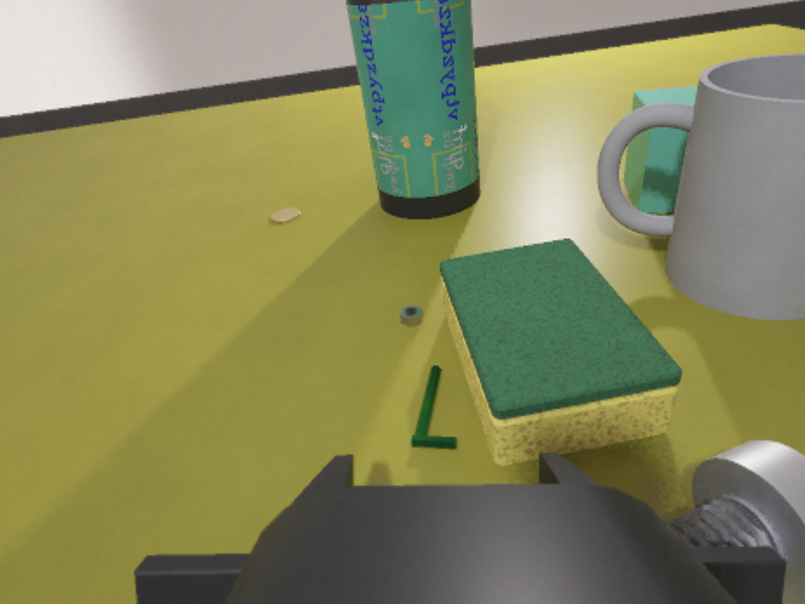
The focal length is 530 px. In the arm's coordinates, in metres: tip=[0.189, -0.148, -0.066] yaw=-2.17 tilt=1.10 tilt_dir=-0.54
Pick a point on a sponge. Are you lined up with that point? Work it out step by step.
Sponge: at (553, 352)
Going straight down, the gripper lands at: (452, 513)
Error right in the image ≈ 0.039 m
Error up in the image ≈ 0.039 m
Image right, in the arm's axes = (cos(yaw), sin(yaw)) = (cos(-2.17), sin(-2.17)) = (-0.564, -0.826)
Image up, in the arm's axes = (-sin(yaw), cos(yaw)) = (0.826, -0.564)
Move = error right × image right + error up × image up = 0.039 × (-0.564, -0.826) + 0.039 × (0.826, -0.564) = (0.010, -0.054) m
Target = tip + move = (0.189, -0.148) + (0.010, -0.054) = (0.199, -0.202) m
Distance to move = √(0.010² + (-0.054)²) = 0.055 m
Lined up (within 0.02 m)? 0.055 ≥ 0.02, so no
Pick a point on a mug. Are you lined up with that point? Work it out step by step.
Mug: at (762, 183)
Going straight down, the gripper lands at: (452, 513)
Error right in the image ≈ 0.126 m
Error up in the image ≈ 0.087 m
Image right, in the arm's axes = (cos(yaw), sin(yaw)) = (cos(-2.17), sin(-2.17)) = (-0.564, -0.826)
Image up, in the arm's axes = (-sin(yaw), cos(yaw)) = (0.826, -0.564)
Move = error right × image right + error up × image up = 0.126 × (-0.564, -0.826) + 0.087 × (0.826, -0.564) = (0.001, -0.153) m
Target = tip + move = (0.189, -0.148) + (0.001, -0.153) = (0.190, -0.301) m
Distance to move = √(0.001² + (-0.153)²) = 0.153 m
Lined up (within 0.02 m)? 0.153 ≥ 0.02, so no
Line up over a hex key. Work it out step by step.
Hex key: at (425, 418)
Going straight down, the gripper lands at: (452, 513)
Error right in the image ≈ -0.007 m
Error up in the image ≈ 0.037 m
Image right, in the arm's axes = (cos(yaw), sin(yaw)) = (cos(-2.17), sin(-2.17)) = (-0.564, -0.826)
Image up, in the arm's axes = (-sin(yaw), cos(yaw)) = (0.826, -0.564)
Move = error right × image right + error up × image up = -0.007 × (-0.564, -0.826) + 0.037 × (0.826, -0.564) = (0.035, -0.015) m
Target = tip + move = (0.189, -0.148) + (0.035, -0.015) = (0.224, -0.163) m
Distance to move = √(0.035² + (-0.015)²) = 0.038 m
Lined up before moving (within 0.02 m)? 0.038 ≥ 0.02, so no
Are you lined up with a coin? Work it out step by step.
Coin: at (286, 214)
Going straight down, the gripper lands at: (452, 513)
Error right in the image ≈ -0.098 m
Error up in the image ≈ 0.238 m
Image right, in the arm's axes = (cos(yaw), sin(yaw)) = (cos(-2.17), sin(-2.17)) = (-0.564, -0.826)
Image up, in the arm's axes = (-sin(yaw), cos(yaw)) = (0.826, -0.564)
Move = error right × image right + error up × image up = -0.098 × (-0.564, -0.826) + 0.238 × (0.826, -0.564) = (0.252, -0.053) m
Target = tip + move = (0.189, -0.148) + (0.252, -0.053) = (0.441, -0.201) m
Distance to move = √(0.252² + (-0.053)²) = 0.258 m
Lined up (within 0.02 m)? 0.258 ≥ 0.02, so no
